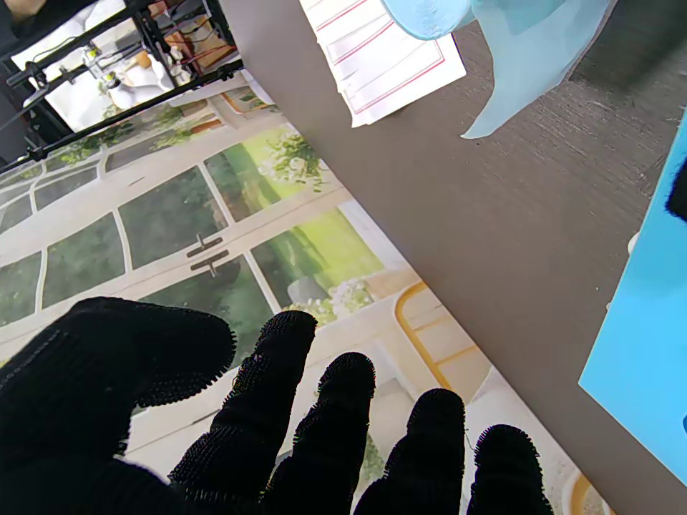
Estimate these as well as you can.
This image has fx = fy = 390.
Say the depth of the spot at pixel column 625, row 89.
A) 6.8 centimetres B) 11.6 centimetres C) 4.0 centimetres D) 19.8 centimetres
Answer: D
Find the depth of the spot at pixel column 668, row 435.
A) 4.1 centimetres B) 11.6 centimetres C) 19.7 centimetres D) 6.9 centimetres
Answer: C
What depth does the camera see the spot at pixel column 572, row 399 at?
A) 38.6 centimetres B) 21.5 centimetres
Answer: A
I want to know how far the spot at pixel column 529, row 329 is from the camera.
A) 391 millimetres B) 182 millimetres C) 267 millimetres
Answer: A
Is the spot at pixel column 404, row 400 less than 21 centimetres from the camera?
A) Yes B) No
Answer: B
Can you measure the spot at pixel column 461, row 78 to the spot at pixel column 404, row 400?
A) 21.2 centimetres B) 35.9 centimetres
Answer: B
